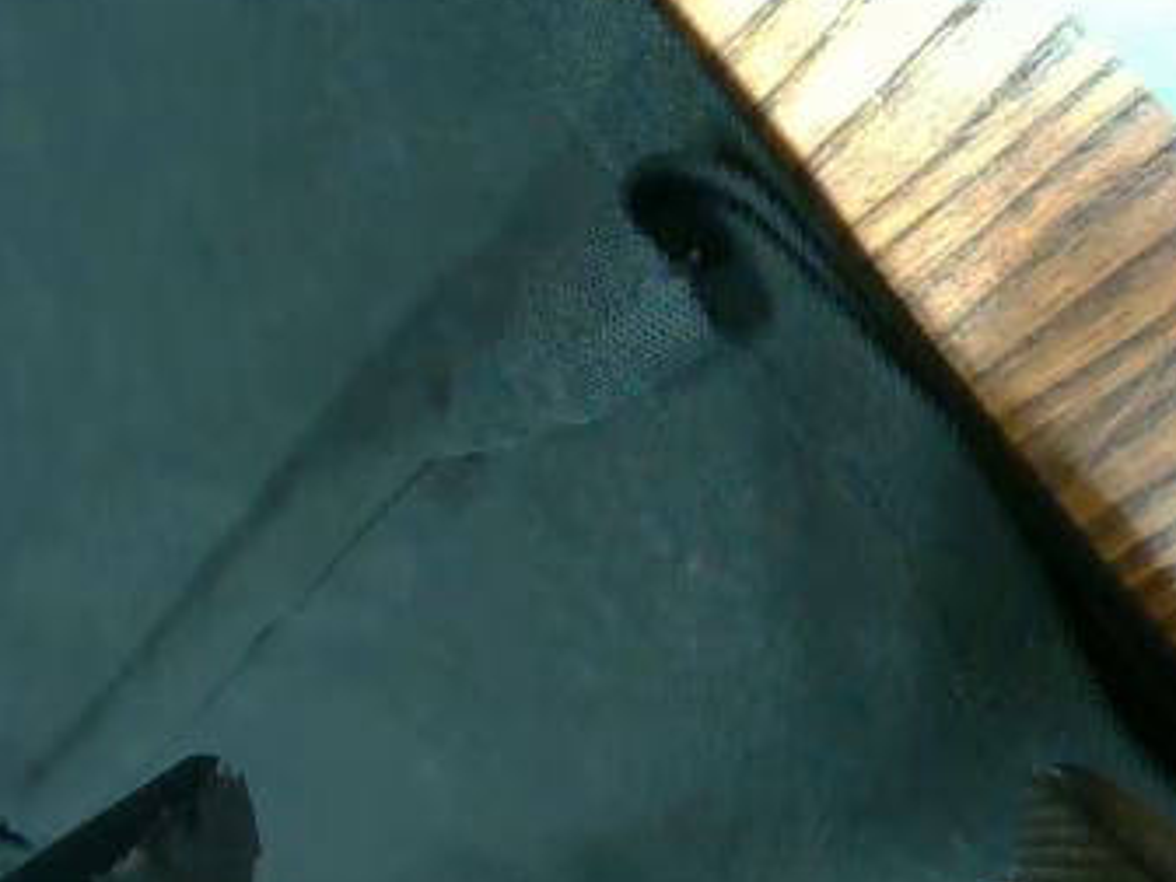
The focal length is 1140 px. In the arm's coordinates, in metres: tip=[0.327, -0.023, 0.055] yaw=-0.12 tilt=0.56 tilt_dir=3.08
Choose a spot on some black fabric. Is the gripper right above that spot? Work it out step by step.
Black fabric: pixel (295, 397)
Where the gripper would land: (905, 490)
Error right in the image ≈ -0.117 m
Error up in the image ≈ -0.019 m, ignoring height (the point only appears above the landing spot because of the viewpoint)
Image right, in the arm's axes = (cos(yaw), sin(yaw)) = (cos(-0.12), sin(-0.12)) = (0.993, -0.120)
Image up, in the arm's axes = (-sin(yaw), cos(yaw)) = (0.120, 0.993)
Move = error right * image right + error up * image up = -0.117 * (0.993, -0.120) + (-0.019) * (0.120, 0.993) = (-0.118, -0.005) m
Target = tip + move = (0.327, -0.023) + (-0.118, -0.005) = (0.209, -0.028) m
Length of the move = sqrt((-0.118)^2 + (-0.005)^2) = 0.118 m
Lined up (within 0.02 m)? 0.118 >= 0.02, so no
